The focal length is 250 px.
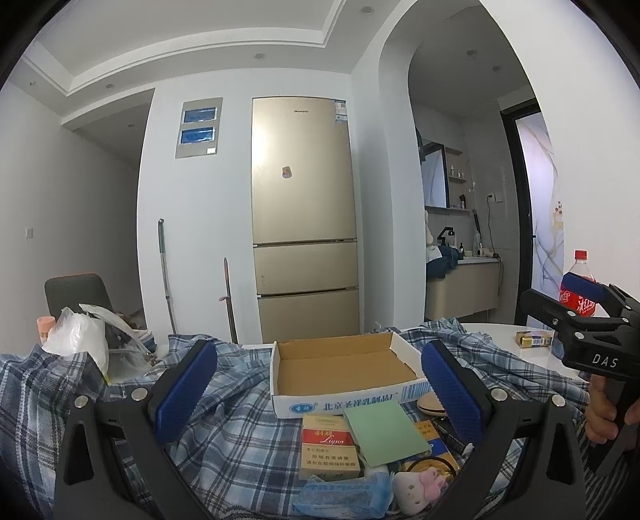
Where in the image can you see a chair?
[75,291]

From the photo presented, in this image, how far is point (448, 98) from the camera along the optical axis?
5.398ft

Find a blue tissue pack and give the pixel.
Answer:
[344,496]

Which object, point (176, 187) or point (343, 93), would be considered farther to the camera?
point (343, 93)

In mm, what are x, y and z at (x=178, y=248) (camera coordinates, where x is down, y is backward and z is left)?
(-152, -1517, 990)

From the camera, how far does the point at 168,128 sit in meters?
1.39

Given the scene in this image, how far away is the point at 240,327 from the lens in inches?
65.33

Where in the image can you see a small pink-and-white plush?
[416, 486]

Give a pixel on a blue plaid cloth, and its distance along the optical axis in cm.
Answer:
(240, 432), 24.7 cm

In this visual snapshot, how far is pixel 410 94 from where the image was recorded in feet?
5.58

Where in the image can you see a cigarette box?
(327,448)

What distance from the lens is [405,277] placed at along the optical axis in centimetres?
142.1

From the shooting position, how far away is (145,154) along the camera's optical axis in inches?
53.98

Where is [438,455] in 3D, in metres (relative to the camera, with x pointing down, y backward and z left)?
(0.185, -0.172, -0.119)

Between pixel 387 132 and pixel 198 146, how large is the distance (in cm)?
130.8

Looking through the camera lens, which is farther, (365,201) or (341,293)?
(365,201)

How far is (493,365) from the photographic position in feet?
1.04

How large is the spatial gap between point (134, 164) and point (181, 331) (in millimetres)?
3116

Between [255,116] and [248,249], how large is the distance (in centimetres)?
87.7

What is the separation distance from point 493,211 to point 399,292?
1.33m

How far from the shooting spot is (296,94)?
1.57m

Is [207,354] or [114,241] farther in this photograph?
[114,241]
